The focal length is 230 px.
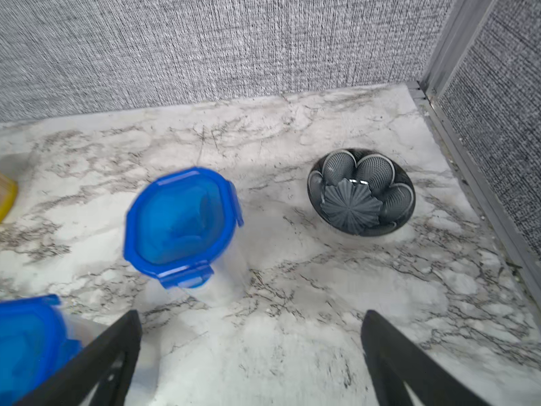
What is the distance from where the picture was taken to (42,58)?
0.439 m

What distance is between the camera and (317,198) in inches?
11.38

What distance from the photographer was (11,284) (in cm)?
29.6

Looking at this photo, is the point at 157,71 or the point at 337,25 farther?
the point at 157,71

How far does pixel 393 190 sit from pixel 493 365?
172mm

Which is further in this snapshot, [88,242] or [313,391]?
[88,242]

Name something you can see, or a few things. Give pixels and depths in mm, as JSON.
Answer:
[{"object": "dark patterned bowl", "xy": [360, 191], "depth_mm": 312}]

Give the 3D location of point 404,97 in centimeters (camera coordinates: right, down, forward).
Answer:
(25.0, -18.5, 44.4)

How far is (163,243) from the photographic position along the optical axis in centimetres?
16.4

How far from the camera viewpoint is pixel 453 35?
0.377 meters

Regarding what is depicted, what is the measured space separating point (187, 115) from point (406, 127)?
0.417m

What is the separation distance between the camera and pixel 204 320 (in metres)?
0.260

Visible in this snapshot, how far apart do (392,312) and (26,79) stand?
2.683 ft

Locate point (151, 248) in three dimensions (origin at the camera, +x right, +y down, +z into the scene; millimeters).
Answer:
(-87, 30, 159)

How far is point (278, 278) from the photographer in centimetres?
28.2

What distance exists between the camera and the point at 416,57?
0.403 metres

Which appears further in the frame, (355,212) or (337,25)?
(337,25)

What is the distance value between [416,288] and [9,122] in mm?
900
